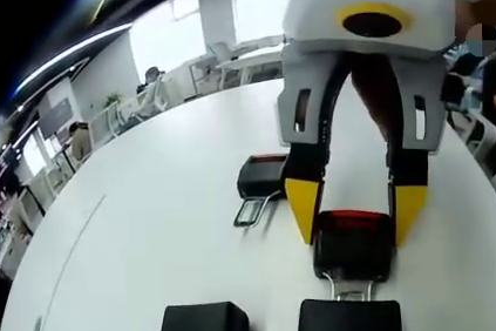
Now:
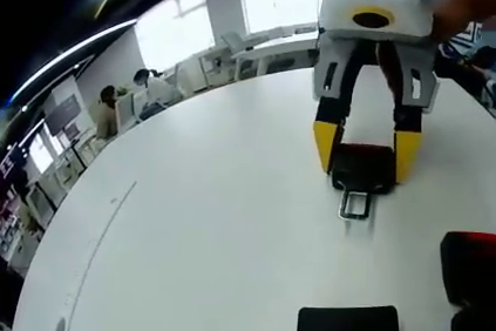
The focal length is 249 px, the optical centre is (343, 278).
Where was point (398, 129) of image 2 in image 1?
moved
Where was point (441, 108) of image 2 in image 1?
hidden
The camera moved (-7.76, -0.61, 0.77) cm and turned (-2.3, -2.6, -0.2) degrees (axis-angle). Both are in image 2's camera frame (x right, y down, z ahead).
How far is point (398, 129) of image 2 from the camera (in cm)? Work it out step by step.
Same point in image 1: it moved, so can't triangulate
Depth by eye ~ 17.5 cm
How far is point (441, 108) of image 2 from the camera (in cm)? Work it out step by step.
Same point in image 1: hidden, so can't triangulate
Depth by eye ~ 29.7 cm
